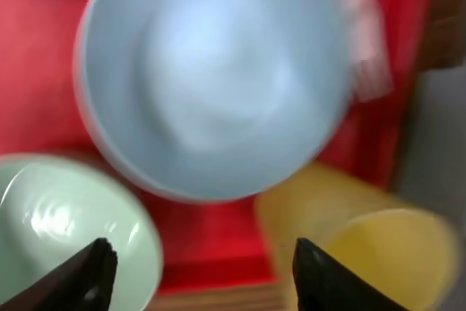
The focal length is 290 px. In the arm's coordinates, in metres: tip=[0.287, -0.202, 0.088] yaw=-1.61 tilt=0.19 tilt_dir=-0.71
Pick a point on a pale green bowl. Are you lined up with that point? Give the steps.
Pale green bowl: pixel (17, 230)
Going straight down, the gripper lands at: (191, 189)
Error right in the image: about -0.108 m
Error up in the image: about -0.044 m
Image right, in the arm's axes = (cos(yaw), sin(yaw)) = (cos(-1.61), sin(-1.61)) = (-0.039, -0.999)
Image up, in the arm's axes = (-sin(yaw), cos(yaw)) = (0.999, -0.039)
Move = error right * image right + error up * image up = -0.108 * (-0.039, -0.999) + (-0.044) * (0.999, -0.039) = (-0.040, 0.110) m
New position = tip + move = (0.287, -0.202) + (-0.040, 0.110) = (0.247, -0.092) m
Distance to move = sqrt((-0.040)^2 + 0.110^2) = 0.117 m
Lined up (within 0.02 m)? 0.117 >= 0.02, so no
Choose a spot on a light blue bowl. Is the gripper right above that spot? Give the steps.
Light blue bowl: pixel (204, 88)
Going straight down, the gripper lands at: (191, 189)
Error right in the image: about 0.011 m
Error up in the image: about 0.044 m
Image right, in the arm's axes = (cos(yaw), sin(yaw)) = (cos(-1.61), sin(-1.61)) = (-0.039, -0.999)
Image up, in the arm's axes = (-sin(yaw), cos(yaw)) = (0.999, -0.039)
Move = error right * image right + error up * image up = 0.011 * (-0.039, -0.999) + 0.044 * (0.999, -0.039) = (0.044, -0.013) m
New position = tip + move = (0.287, -0.202) + (0.044, -0.013) = (0.331, -0.215) m
Distance to move = sqrt(0.044^2 + (-0.013)^2) = 0.046 m
Lined up (within 0.02 m)? 0.046 >= 0.02, so no
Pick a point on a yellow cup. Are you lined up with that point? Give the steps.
Yellow cup: pixel (366, 244)
Going straight down, the gripper lands at: (191, 189)
Error right in the image: about 0.090 m
Error up in the image: about -0.031 m
Image right, in the arm's axes = (cos(yaw), sin(yaw)) = (cos(-1.61), sin(-1.61)) = (-0.039, -0.999)
Image up, in the arm's axes = (-sin(yaw), cos(yaw)) = (0.999, -0.039)
Move = error right * image right + error up * image up = 0.090 * (-0.039, -0.999) + (-0.031) * (0.999, -0.039) = (-0.034, -0.089) m
New position = tip + move = (0.287, -0.202) + (-0.034, -0.089) = (0.253, -0.291) m
Distance to move = sqrt((-0.034)^2 + (-0.089)^2) = 0.095 m
Lined up (within 0.02 m)? 0.095 >= 0.02, so no
